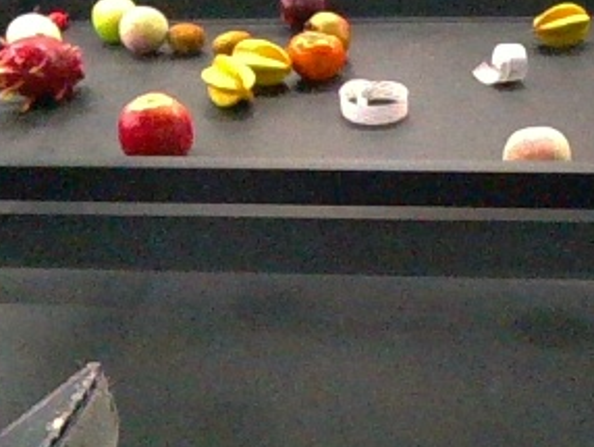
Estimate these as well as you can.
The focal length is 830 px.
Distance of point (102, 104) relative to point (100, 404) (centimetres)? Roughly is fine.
118 cm
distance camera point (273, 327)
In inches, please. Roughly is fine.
31 in
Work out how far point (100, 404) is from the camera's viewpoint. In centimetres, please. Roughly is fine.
10 cm
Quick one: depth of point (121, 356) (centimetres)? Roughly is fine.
77 cm
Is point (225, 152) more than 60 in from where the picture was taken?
no
